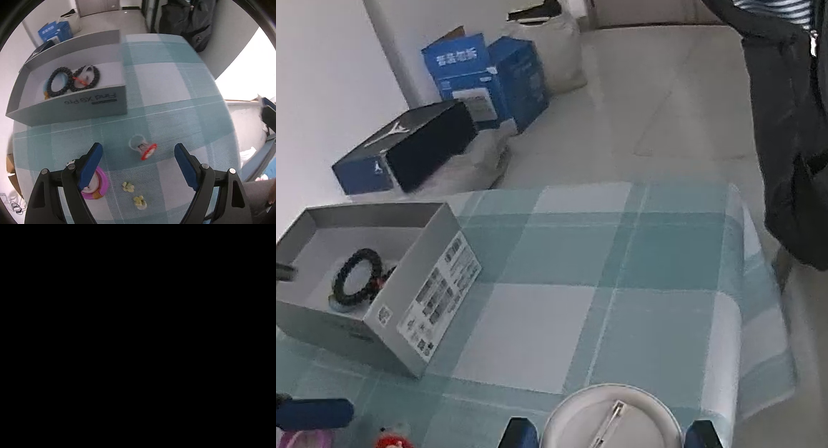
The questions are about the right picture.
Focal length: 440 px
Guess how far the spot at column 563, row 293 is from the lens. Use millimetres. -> The depth is 273 mm.
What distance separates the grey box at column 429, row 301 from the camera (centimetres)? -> About 26.6 cm.
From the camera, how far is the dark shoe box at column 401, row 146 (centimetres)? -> I'd say 106.2 cm.
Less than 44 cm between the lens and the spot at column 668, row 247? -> Yes
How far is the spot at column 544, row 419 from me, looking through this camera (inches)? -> 8.2 in from the camera.
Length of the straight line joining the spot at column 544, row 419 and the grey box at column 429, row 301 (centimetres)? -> Around 10.5 cm, point to point.
